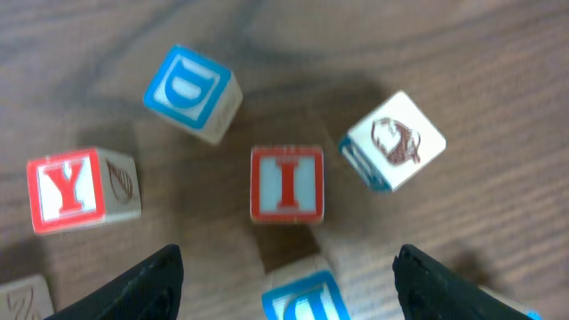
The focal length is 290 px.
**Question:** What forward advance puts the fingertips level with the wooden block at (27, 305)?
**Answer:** ~1.5cm.

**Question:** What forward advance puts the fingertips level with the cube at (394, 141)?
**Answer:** ~3.9cm.

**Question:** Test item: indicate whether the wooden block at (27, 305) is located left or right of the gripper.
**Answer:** Left.

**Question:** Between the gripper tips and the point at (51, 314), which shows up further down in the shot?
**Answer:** The point at (51, 314).

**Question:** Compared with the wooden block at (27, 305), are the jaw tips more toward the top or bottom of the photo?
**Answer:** Top.

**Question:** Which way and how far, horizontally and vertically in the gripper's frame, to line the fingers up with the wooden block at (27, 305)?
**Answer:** Left by 11.5cm, down by 4.2cm.

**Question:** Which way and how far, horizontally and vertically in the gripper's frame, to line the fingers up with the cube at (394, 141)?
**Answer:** Right by 4.5cm, up by 2.7cm.

